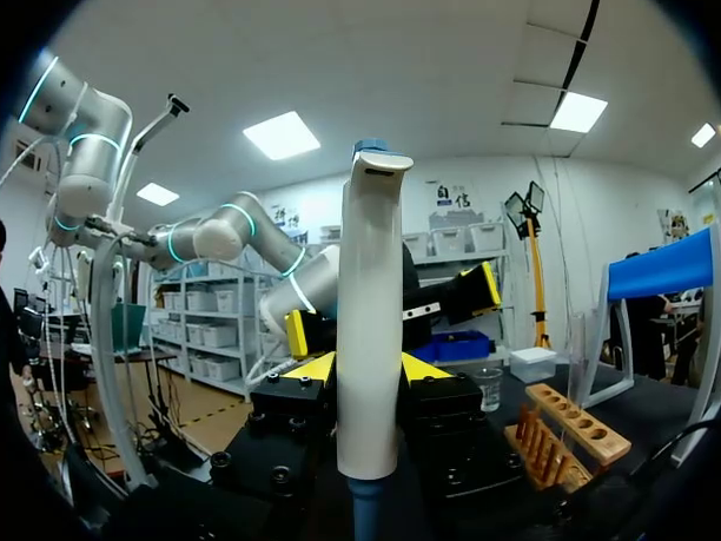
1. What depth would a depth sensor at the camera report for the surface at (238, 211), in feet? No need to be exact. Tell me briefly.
Approximately 2 ft.
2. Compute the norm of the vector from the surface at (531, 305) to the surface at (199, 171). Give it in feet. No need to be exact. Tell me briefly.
13 ft
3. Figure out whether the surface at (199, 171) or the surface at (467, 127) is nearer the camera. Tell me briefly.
The surface at (467, 127), I think.
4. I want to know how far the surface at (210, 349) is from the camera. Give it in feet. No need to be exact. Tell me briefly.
Looks like 8 ft.
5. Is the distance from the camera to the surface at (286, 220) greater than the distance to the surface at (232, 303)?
Yes
